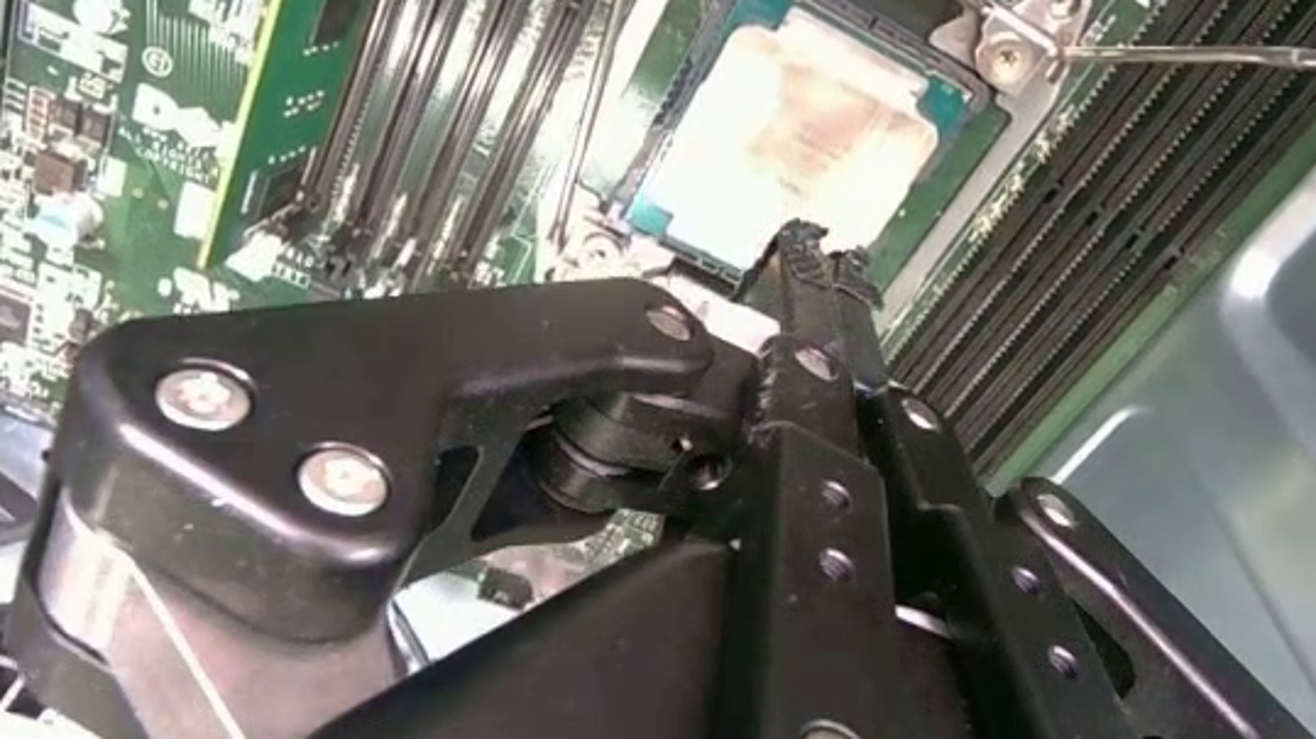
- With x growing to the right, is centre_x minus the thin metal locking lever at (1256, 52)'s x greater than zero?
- No
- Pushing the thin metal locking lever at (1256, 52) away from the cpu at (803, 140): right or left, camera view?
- Right
